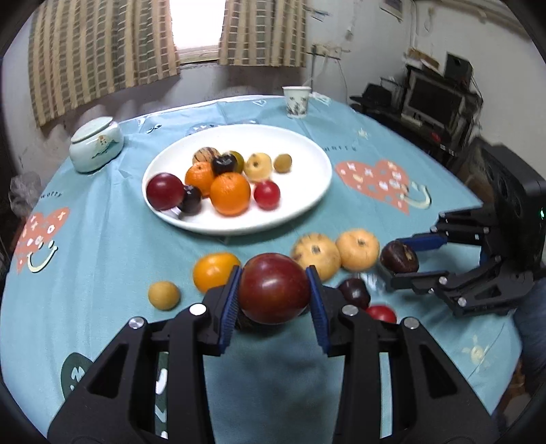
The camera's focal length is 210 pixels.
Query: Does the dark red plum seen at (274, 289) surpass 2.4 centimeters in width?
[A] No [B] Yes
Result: B
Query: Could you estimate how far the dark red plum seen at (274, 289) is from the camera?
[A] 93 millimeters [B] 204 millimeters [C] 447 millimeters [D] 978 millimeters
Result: A
